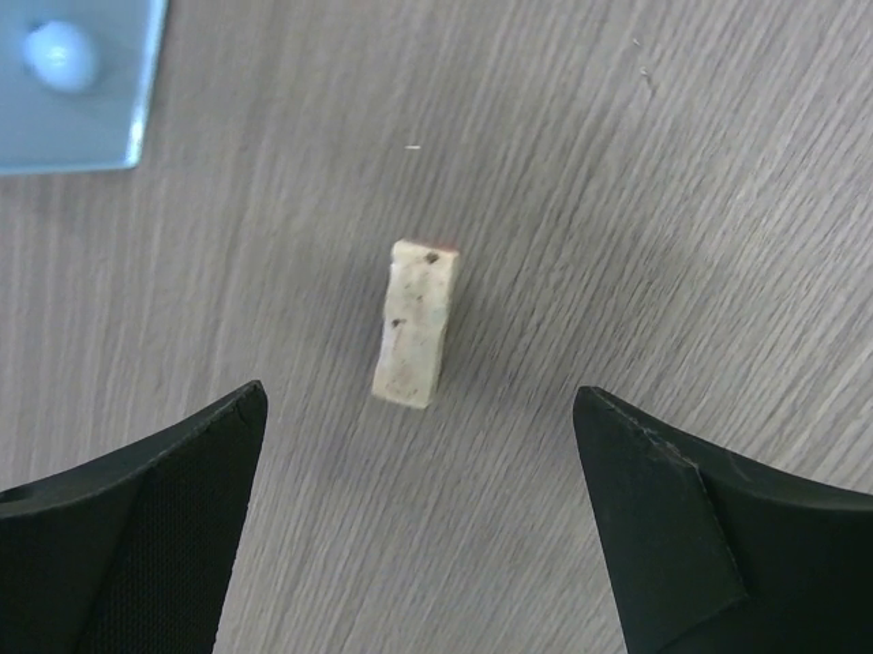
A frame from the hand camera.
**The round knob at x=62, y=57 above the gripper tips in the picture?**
Yes.

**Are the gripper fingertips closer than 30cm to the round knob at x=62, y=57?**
Yes.

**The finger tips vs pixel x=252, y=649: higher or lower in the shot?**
Higher.

